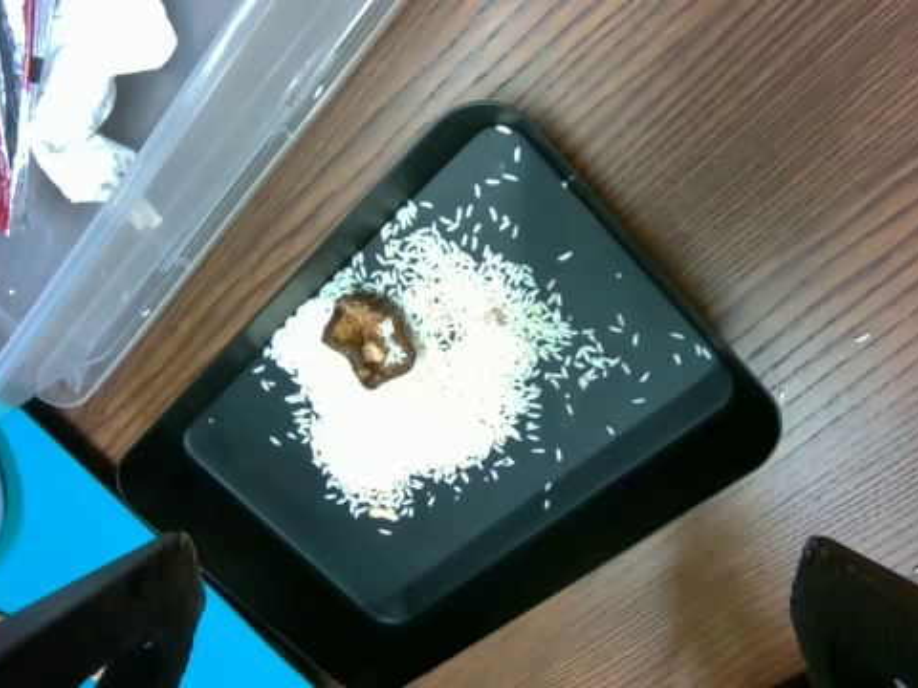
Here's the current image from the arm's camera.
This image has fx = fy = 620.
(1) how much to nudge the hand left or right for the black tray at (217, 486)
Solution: Left by 0.155 meters.
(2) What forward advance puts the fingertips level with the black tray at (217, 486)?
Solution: 0.206 meters.
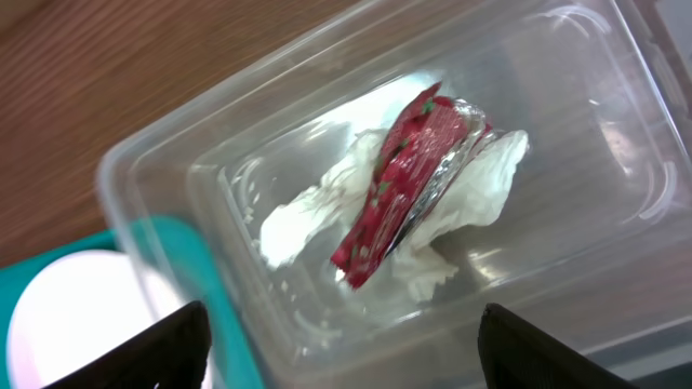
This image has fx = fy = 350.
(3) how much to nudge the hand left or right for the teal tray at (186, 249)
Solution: Left by 0.120 meters.
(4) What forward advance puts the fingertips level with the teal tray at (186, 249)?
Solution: 0.152 meters.
